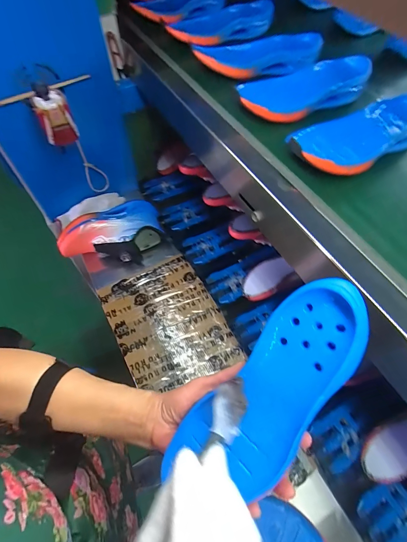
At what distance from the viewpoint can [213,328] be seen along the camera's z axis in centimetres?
68.5

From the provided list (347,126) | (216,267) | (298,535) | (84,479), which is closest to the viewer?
(84,479)

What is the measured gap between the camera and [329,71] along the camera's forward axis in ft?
1.654

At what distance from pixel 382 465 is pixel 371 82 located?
2.713ft

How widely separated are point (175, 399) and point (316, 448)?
444 mm

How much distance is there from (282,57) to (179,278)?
508 millimetres

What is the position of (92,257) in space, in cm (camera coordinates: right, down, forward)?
(-30.4, -3.8, 80.4)

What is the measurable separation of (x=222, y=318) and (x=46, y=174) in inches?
24.22

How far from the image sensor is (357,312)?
24.9cm

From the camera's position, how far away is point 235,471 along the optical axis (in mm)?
273

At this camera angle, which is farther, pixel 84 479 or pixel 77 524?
pixel 84 479

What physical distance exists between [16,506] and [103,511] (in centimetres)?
21.1

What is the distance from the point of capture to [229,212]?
0.893m

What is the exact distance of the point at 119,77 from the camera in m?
0.682

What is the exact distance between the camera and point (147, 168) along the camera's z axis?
100.5 centimetres

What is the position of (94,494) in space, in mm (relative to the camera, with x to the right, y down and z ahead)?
(-137, 281, 368)

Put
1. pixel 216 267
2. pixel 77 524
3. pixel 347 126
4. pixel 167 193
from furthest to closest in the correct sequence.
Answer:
pixel 167 193, pixel 216 267, pixel 347 126, pixel 77 524

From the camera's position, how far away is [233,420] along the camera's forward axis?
27.1 centimetres

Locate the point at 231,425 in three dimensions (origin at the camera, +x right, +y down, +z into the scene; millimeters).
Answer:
(26, 142, 271)

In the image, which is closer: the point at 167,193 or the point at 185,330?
the point at 185,330

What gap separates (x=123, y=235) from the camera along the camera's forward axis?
0.745 meters

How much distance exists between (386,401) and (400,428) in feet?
0.193

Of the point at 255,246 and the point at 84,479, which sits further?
the point at 255,246
